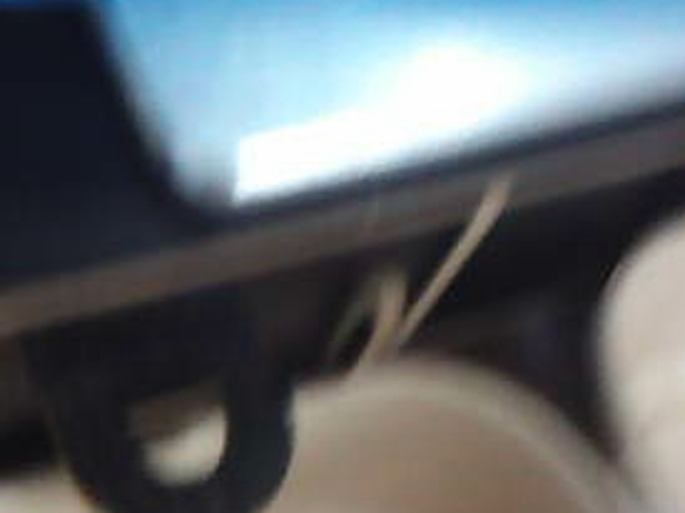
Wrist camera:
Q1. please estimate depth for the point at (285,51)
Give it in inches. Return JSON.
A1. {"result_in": 5.9}

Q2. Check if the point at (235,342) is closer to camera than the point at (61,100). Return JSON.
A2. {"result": false}

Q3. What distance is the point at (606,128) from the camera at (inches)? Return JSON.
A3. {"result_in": 6.6}

